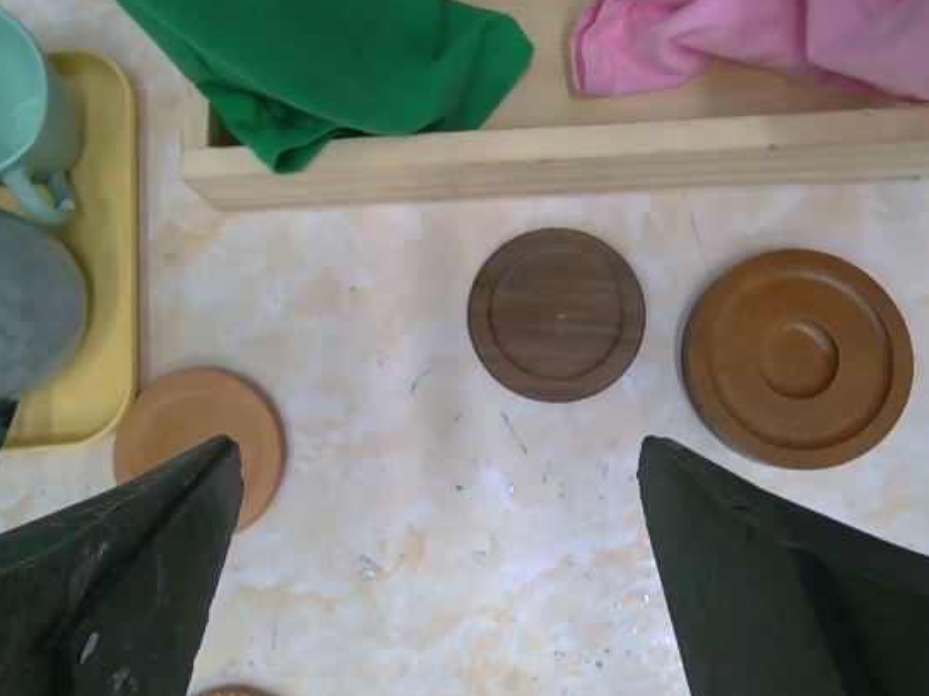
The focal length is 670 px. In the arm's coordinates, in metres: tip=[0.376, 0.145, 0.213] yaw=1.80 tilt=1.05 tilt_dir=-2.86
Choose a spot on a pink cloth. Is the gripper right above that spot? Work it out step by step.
Pink cloth: at (801, 9)
Going straight down, the gripper lands at: (477, 461)
Gap right in the image ~ 0.158 m
Gap up in the image ~ 0.215 m
Image right, in the arm's axes = (cos(yaw), sin(yaw)) = (cos(1.80), sin(1.80)) = (-0.227, 0.974)
Image up, in the arm's axes = (-sin(yaw), cos(yaw)) = (-0.974, -0.227)
Move = gap right * image right + gap up * image up = 0.158 * (-0.227, 0.974) + 0.215 * (-0.974, -0.227) = (-0.245, 0.105) m
Target = tip + move = (0.376, 0.145) + (-0.245, 0.105) = (0.131, 0.250) m
Distance to move = sqrt((-0.245)**2 + 0.105**2) = 0.267 m
Lined up (within 0.02 m)? 0.267 >= 0.02, so no
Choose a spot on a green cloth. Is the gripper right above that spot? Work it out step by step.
Green cloth: at (324, 33)
Going straight down, the gripper lands at: (477, 461)
Gap right in the image ~ -0.053 m
Gap up in the image ~ 0.157 m
Image right, in the arm's axes = (cos(yaw), sin(yaw)) = (cos(1.80), sin(1.80)) = (-0.227, 0.974)
Image up, in the arm's axes = (-sin(yaw), cos(yaw)) = (-0.974, -0.227)
Move = gap right * image right + gap up * image up = -0.053 * (-0.227, 0.974) + 0.157 * (-0.974, -0.227) = (-0.141, -0.087) m
Target = tip + move = (0.376, 0.145) + (-0.141, -0.087) = (0.235, 0.058) m
Distance to move = sqrt((-0.141)**2 + (-0.087)**2) = 0.166 m
Lined up (within 0.02 m)? 0.166 >= 0.02, so no
